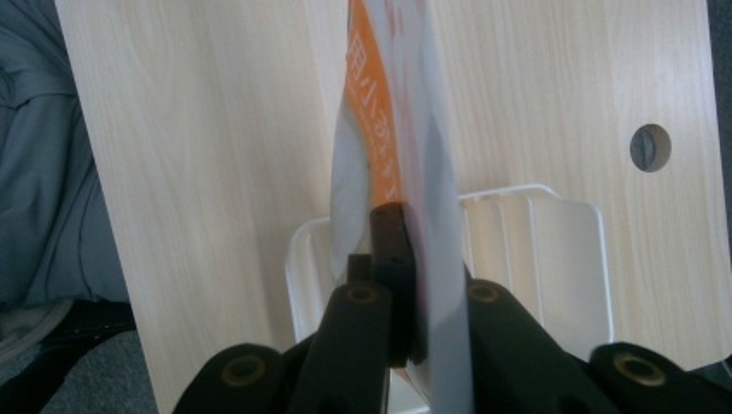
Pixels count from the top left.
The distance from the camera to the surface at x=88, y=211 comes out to 36.4 cm.
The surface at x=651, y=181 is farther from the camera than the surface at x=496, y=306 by 32.0 cm.
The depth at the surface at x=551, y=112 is 36.6 cm.
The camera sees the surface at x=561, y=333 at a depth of 30.9 cm.
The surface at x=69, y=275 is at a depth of 37.6 cm.
